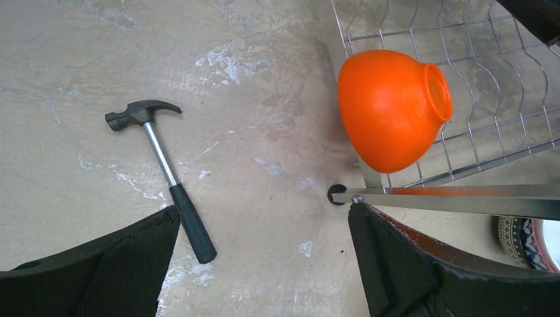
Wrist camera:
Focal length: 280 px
With respect to the gripper tips, the lateral displacement of the dish rack at pixel (459, 34) is 24 cm to the right.
With respect to the gripper tips, the lateral displacement of the hammer at pixel (137, 115) is 13 cm to the left.
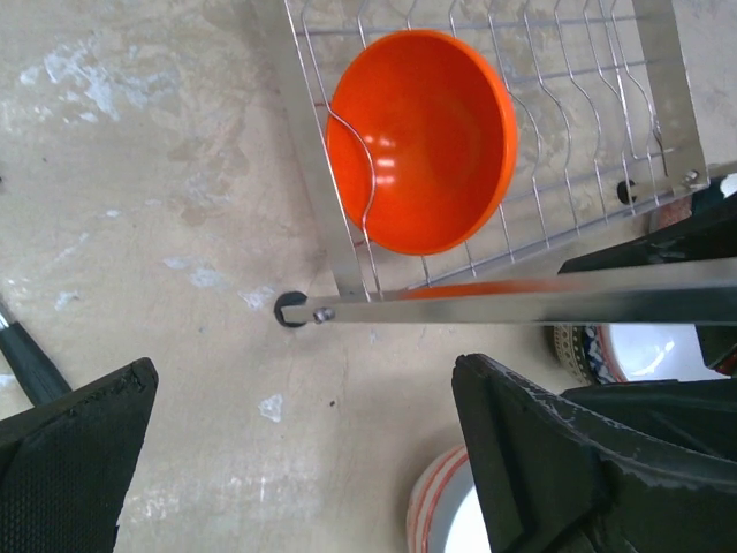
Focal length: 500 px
With respect to the gripper tips, the lateral displacement of the orange bowl at pixel (422, 98) is 5 cm to the right.
